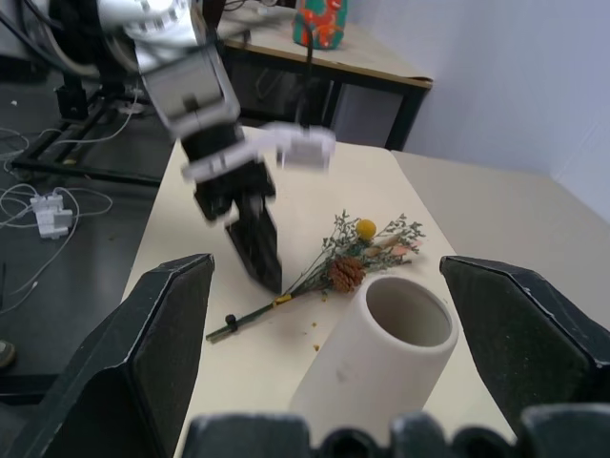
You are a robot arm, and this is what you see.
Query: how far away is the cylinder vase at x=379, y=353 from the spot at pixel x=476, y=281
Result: 11.9 centimeters
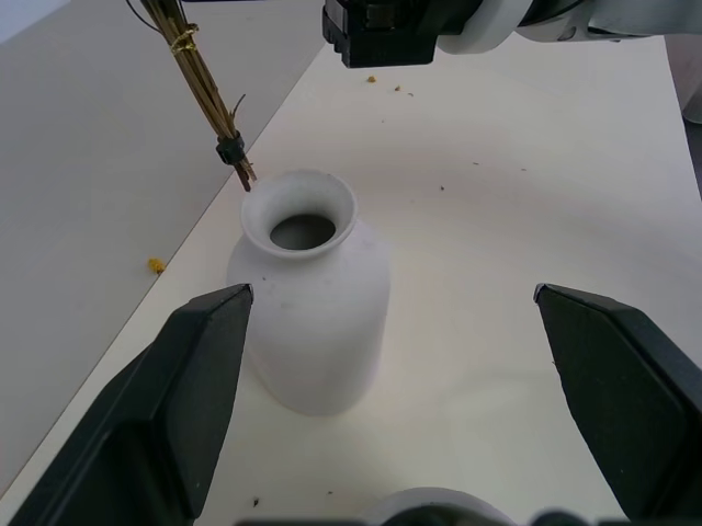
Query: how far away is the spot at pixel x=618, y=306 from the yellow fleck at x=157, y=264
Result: 31.1 centimeters
